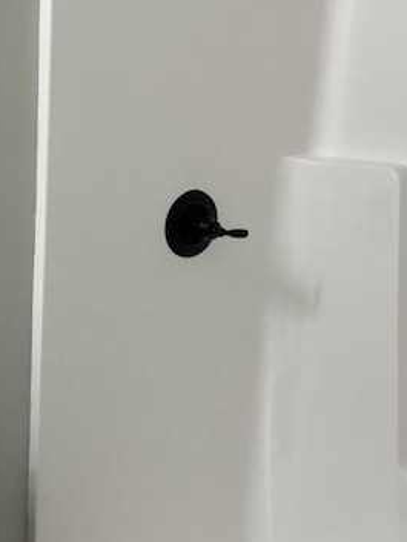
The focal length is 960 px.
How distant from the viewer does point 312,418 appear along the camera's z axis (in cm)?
237

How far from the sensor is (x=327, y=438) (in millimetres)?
2343

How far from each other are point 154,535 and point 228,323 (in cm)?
54

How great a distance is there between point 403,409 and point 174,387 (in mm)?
516

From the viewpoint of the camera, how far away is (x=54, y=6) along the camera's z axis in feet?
6.08

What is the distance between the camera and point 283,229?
236cm

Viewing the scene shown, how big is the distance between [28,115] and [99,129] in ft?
0.50

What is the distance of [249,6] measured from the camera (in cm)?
218

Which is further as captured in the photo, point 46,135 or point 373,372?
point 373,372

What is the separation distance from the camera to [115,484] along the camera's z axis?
215cm

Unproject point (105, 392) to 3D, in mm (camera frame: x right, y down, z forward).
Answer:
(-215, 266, 2088)

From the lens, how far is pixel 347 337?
2.28m

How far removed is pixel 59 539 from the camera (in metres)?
2.07

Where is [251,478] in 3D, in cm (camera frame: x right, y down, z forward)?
(12, 53, 245)

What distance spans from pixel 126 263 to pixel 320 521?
83cm

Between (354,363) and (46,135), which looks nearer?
(46,135)

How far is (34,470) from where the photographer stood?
6.61ft

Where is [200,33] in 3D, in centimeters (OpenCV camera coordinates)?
(-1, -51, 210)

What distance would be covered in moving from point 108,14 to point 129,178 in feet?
1.09

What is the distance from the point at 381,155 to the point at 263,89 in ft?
1.02
